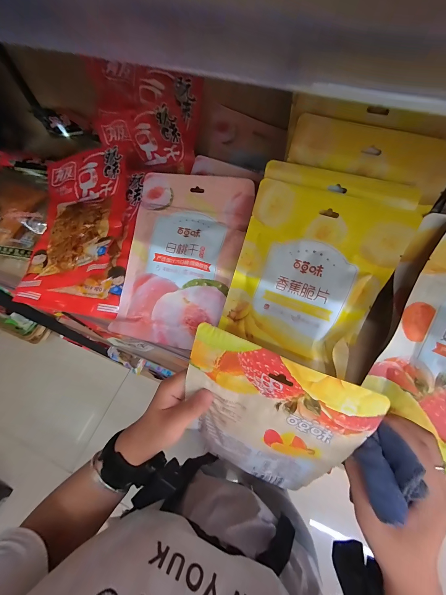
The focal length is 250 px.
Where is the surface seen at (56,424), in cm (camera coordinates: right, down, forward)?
(-113.2, 86.3, 167.8)

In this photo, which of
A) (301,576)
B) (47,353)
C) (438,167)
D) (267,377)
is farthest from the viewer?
(47,353)

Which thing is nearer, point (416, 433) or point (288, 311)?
point (416, 433)

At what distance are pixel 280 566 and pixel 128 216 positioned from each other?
0.53 meters

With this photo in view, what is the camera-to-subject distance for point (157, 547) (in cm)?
23.6

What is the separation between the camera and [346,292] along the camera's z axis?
279 millimetres

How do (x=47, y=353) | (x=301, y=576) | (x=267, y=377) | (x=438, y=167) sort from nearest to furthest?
(x=267, y=377) → (x=438, y=167) → (x=301, y=576) → (x=47, y=353)

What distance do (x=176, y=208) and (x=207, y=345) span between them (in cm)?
23.1

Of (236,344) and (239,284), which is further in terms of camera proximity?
(239,284)

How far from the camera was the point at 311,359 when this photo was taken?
0.28 m

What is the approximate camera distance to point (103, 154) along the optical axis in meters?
0.41

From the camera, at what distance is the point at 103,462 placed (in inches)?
11.30

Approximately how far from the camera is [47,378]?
64.32 inches

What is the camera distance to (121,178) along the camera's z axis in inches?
15.47

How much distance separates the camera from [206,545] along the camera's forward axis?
0.26 m

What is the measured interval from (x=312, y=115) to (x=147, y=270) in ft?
0.90

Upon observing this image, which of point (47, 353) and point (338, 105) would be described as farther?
point (47, 353)

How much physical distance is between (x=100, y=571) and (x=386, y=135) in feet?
1.67

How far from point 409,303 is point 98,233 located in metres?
0.43

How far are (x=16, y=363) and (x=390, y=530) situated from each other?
2013 mm

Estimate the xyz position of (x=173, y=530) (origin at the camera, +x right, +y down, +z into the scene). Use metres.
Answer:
(-0.052, 0.245, 0.259)

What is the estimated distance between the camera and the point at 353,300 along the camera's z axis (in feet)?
0.94

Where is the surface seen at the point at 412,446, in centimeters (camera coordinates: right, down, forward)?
(16.1, 12.7, 21.0)
